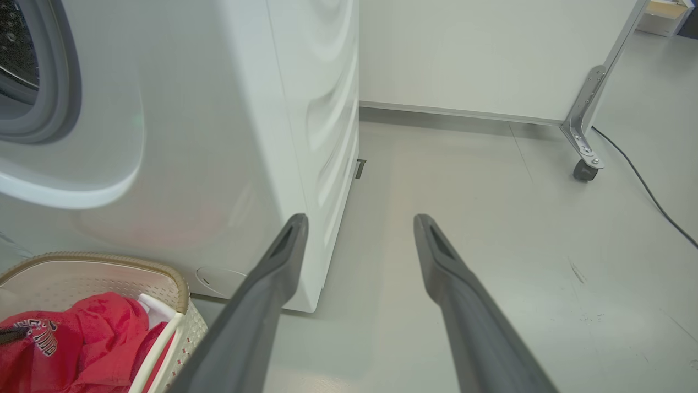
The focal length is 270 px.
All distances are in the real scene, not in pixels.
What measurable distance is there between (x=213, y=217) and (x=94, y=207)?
153mm

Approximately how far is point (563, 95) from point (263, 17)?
0.846 metres

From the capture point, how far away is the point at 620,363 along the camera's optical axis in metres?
0.368

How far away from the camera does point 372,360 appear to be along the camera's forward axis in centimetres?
38.8

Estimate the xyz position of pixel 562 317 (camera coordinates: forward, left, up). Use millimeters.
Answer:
(427, -358, -202)

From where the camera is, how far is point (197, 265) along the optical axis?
359 mm

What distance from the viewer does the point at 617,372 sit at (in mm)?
358

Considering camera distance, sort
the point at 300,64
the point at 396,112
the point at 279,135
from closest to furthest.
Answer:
the point at 279,135
the point at 300,64
the point at 396,112

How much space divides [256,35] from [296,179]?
0.138m

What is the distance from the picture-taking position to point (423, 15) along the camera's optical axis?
26.93 inches

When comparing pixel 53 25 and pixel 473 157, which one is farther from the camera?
pixel 473 157

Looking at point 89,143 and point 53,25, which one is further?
point 89,143

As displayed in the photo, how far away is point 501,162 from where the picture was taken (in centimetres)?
75.9

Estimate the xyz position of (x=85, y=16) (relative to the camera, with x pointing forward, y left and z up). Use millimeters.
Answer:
(182, 181, 124)

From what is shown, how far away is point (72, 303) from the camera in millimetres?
396

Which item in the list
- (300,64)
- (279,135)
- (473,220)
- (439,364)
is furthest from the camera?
(473,220)

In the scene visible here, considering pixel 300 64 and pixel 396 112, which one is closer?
pixel 300 64

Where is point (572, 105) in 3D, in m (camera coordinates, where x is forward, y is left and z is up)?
(0.741, -0.614, 0.252)

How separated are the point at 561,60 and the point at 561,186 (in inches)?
12.38

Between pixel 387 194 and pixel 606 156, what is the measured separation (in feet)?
2.208

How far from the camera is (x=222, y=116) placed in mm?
194

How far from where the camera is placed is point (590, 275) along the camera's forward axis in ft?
1.589

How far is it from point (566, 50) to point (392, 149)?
1.590 feet
